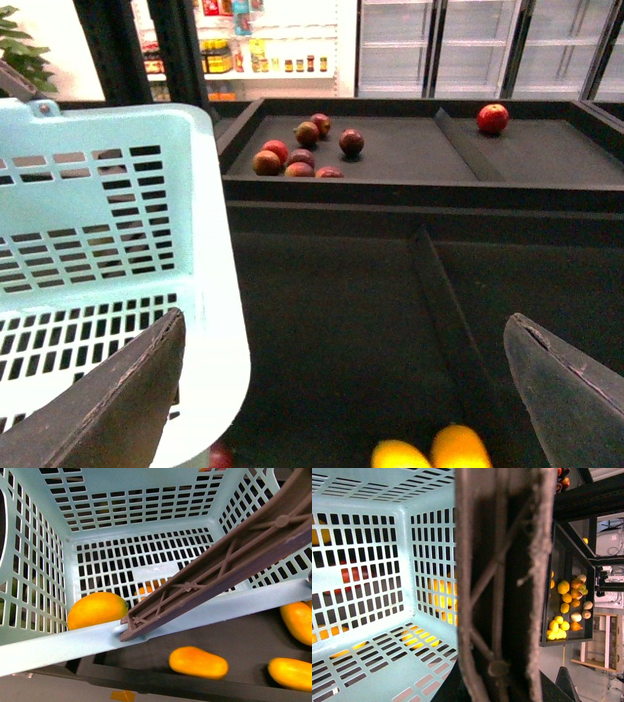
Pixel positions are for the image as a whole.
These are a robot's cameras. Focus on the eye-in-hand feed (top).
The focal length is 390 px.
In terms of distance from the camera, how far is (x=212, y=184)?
262 mm

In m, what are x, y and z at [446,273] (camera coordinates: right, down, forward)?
(0.256, 0.075, 0.743)

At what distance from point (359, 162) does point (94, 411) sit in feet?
3.473

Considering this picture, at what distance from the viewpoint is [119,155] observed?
34.6 centimetres

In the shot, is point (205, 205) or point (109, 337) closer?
point (205, 205)

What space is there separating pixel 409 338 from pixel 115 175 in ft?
1.558

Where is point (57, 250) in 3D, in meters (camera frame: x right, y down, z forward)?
(-0.243, 0.015, 0.368)

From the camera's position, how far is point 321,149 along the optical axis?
45.79 inches

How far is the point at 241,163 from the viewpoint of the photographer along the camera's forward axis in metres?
1.109

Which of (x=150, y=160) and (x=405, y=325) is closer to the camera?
(x=150, y=160)

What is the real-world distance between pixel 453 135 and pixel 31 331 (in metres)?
1.144

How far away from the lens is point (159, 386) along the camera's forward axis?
0.278 feet

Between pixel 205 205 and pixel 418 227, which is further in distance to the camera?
pixel 418 227

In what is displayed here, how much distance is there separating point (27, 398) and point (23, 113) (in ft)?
0.788

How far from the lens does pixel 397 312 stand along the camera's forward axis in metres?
0.660

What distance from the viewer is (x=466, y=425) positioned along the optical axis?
47.0 centimetres

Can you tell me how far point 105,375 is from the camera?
0.074 metres

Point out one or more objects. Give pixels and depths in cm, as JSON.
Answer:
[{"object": "divider", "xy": [470, 145], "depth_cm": 110.7}, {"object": "lone red apple", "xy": [494, 118], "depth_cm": 123.8}]
